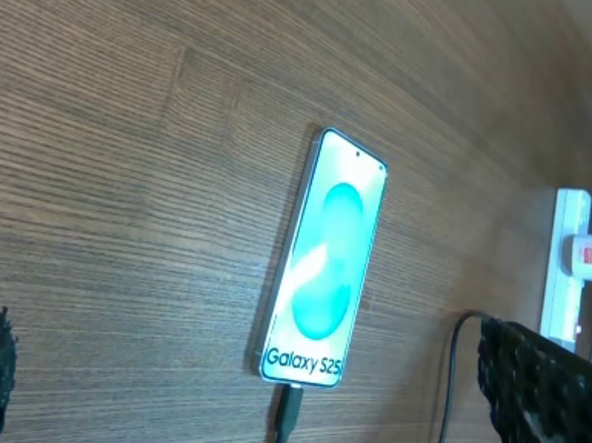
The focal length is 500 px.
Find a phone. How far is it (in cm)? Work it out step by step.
Location: (345, 174)
Opposite edges: (297, 382), (351, 140)
Size in pixels = √((351 − 297)² + (382 − 140)²) = 248 px
Real size ≈ 14.5 cm
Distance = focal length × real size / size in pixels = 500 × 14.5 / 248 = 29.2 cm
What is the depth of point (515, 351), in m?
0.088
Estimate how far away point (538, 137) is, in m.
0.547
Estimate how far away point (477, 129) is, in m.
0.446
